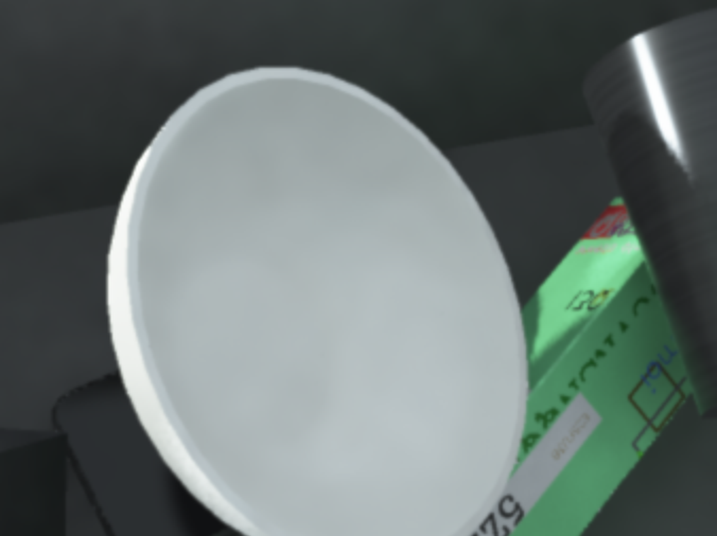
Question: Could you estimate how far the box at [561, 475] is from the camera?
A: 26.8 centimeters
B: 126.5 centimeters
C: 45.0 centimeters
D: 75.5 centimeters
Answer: C

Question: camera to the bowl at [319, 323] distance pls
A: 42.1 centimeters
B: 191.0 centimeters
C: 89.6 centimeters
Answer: A

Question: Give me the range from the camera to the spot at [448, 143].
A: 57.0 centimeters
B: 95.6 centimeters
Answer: A

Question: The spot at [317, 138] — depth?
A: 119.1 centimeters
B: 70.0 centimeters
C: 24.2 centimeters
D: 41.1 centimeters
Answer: D

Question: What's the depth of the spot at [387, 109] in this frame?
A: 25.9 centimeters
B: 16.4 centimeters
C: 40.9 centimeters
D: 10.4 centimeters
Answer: C

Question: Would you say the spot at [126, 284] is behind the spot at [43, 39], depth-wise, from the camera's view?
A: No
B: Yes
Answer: A

